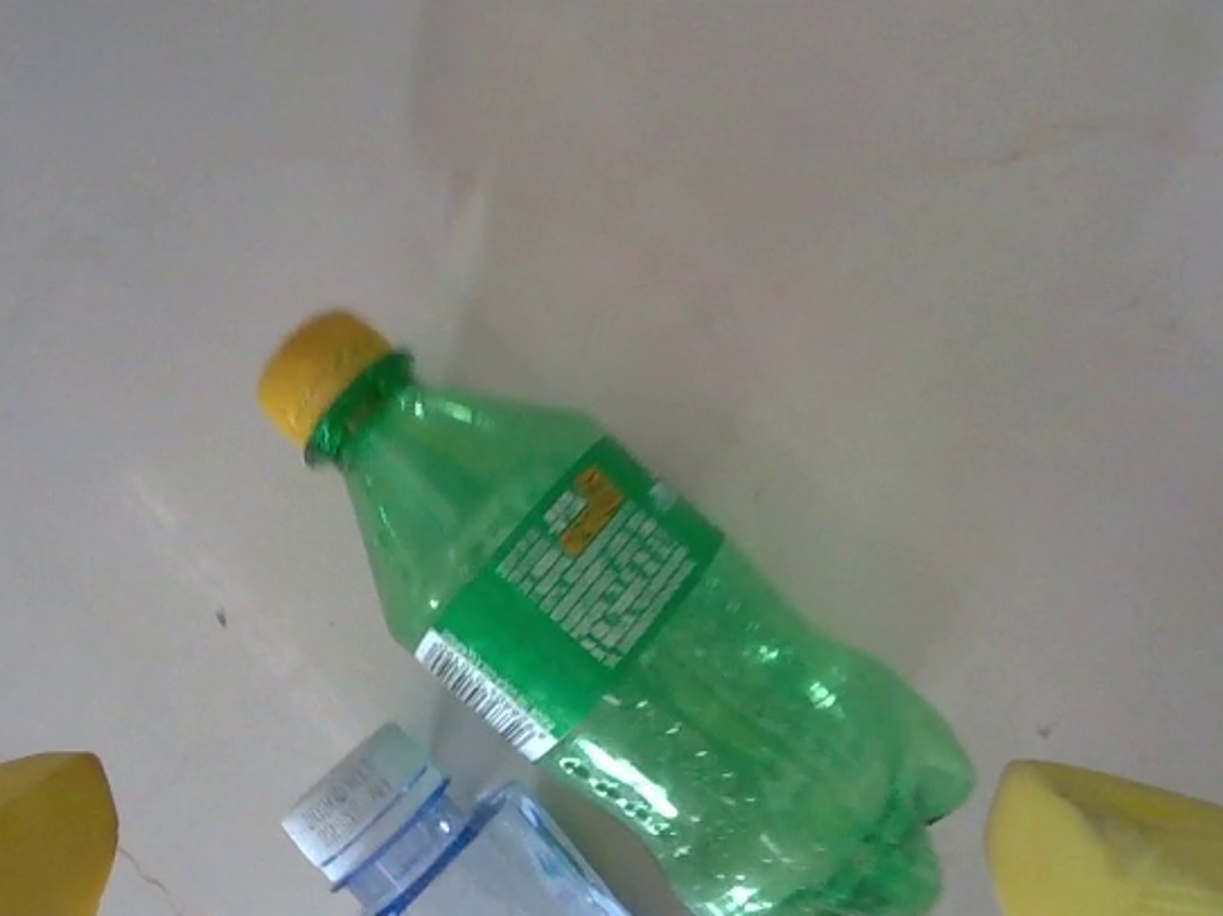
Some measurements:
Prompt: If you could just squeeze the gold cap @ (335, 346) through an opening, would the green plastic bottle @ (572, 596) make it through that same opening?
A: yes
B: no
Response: B

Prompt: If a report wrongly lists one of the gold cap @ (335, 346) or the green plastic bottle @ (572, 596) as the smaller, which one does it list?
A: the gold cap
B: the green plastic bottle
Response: B

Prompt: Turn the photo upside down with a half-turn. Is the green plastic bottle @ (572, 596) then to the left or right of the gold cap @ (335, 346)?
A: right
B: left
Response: B

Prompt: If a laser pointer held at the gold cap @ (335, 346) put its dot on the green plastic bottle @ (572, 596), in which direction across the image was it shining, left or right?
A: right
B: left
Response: A

